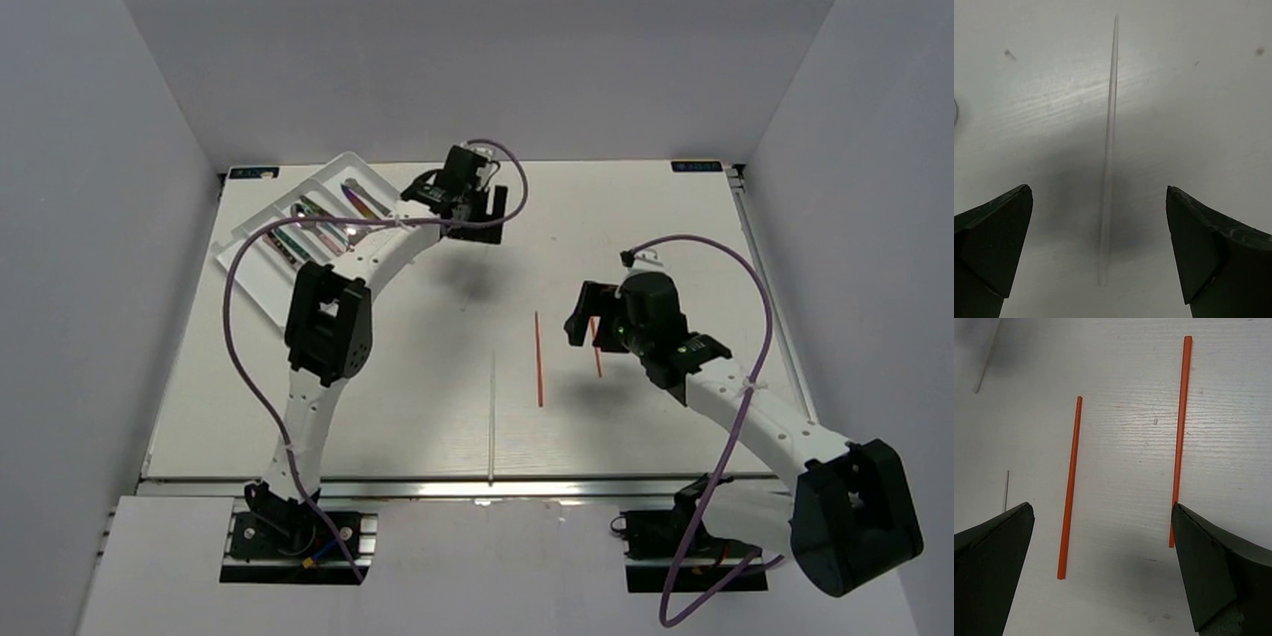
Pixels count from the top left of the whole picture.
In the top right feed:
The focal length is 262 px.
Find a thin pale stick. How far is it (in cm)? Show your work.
Location: (1110, 133)
Edge pixels: (1101, 286), (1115, 16)
Span in the image = sqrt((1115 - 1101)^2 + (286 - 16)^2) = 270 px
Physical span ≈ 23.8 cm
Depth = focal length * physical span / span in the image = 262 * 23.8 / 270 = 23.1 cm
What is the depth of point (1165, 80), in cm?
21.9
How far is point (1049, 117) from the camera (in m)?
0.217
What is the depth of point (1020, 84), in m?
0.211
